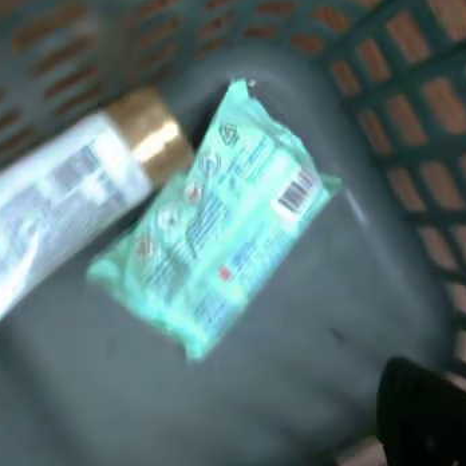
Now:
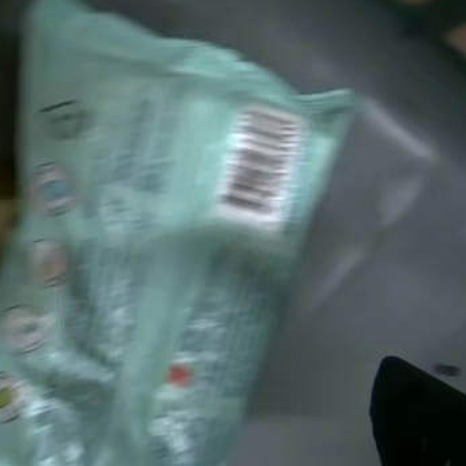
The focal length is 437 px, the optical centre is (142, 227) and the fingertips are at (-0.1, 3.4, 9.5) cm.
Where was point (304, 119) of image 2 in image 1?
[320, 182]
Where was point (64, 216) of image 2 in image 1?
[208, 177]
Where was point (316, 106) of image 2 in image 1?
[325, 179]
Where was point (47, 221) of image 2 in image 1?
[200, 176]
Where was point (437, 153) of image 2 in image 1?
[368, 224]
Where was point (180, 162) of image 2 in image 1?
[266, 175]
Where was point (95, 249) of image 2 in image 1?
[212, 197]
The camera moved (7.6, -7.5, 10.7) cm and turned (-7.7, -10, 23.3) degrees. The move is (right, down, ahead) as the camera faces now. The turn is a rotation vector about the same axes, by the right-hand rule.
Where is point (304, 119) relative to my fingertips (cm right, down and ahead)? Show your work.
Match in image 1: (320, 182)
Lens distortion: small
Without the rotation = (320, 182) rotated by (7.7, 10, -23.3) degrees = (373, 23)
Shift in y = 23 - 119 = -96 px
Pixels from centre = 23 - 227 = -204 px
Depth = (focal length × move down - pixels from centre × move ahead) / shift = (437 × (-7.5) - (-204) × 10.7) / (-96) = (-3277.5 - (-2182.8)) / (-96) = -1094.7 / (-96) = 11.4 cm
Right of the camera = (x - centre x) × depth / focal length = (304 - 142) × 11.4 / 437 = 4.2 cm
Down from the camera = (y - centre y) × depth / focal length = (119 - 227) × 11.4 / 437 = -2.8 cm
From the fingertips = (right, down, depth) - fingertips = (4.2, -2.8, 11.4) - (-0.1, 3.4, 9.5) = (4.3, -6.2, 1.9) cm
Would closing now pinch that exact spot? no
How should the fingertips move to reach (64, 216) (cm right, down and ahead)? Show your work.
Match in image 1: (208, 177)
Lens distortion: small
Without the rotation = (208, 177) rotated by (7.7, 10, -23.3) degrees = (250, 75)
Shift in x = 250 - 64 = 186 px
Pixels from centre = 250 - 142 = 108 px
Depth = (focal length × move right - pixels from centre × move ahead) / shift = (437 × 7.6 - 108 × 10.7) / 186 = (3321.2 - 1155.6) / 186 = 2165.6 / 186 = 11.6 cm
Right of the camera = (x - centre x) × depth / focal length = (64 - 142) × 11.6 / 437 = -2.1 cm
Down from the camera = (y - centre y) × depth / focal length = (216 - 227) × 11.6 / 437 = -0.3 cm
From the fingertips = (right, down, depth) - fingertips = (-2.1, -0.3, 11.6) - (-0.1, 3.4, 9.5) = (-2.0, -3.7, 2.1) cm
Would closing now pinch that exact spot? no
